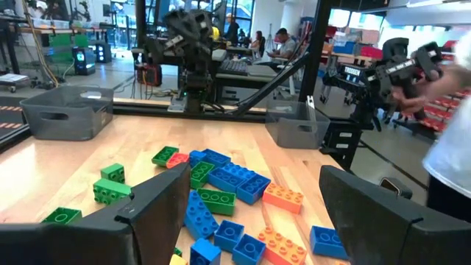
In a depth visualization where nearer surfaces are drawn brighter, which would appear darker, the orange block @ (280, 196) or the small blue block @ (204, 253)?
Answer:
The orange block.
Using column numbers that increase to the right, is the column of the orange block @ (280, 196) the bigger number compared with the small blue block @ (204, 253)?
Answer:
Yes.
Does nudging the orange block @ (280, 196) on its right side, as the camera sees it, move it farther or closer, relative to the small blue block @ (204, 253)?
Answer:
Closer.
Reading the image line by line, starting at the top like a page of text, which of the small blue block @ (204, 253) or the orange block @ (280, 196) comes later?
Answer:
The small blue block.
